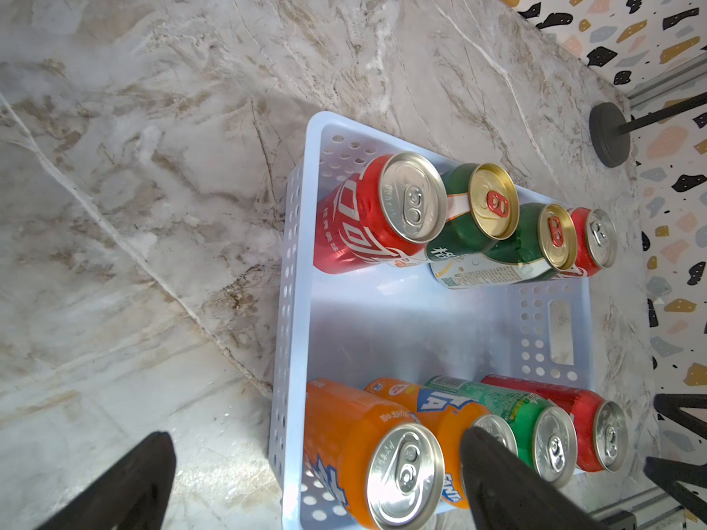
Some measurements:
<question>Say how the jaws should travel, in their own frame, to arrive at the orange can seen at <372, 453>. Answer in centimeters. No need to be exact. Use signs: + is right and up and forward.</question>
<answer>+3, -6, +4</answer>
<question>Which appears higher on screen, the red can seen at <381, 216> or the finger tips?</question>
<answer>The red can seen at <381, 216>.</answer>
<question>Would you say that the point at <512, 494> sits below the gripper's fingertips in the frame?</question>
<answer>Yes.</answer>
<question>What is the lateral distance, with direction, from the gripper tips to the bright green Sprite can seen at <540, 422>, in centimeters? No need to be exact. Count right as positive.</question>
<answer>+16</answer>
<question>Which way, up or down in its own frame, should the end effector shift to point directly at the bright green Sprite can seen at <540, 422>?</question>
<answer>down</answer>
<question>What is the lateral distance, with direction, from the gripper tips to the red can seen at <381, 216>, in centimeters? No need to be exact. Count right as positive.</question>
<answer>+4</answer>
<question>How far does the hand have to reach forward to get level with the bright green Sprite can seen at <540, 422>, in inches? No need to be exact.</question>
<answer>3</answer>
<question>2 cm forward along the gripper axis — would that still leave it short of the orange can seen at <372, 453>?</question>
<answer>Yes.</answer>
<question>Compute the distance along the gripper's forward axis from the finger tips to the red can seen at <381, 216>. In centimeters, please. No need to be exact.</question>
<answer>11</answer>
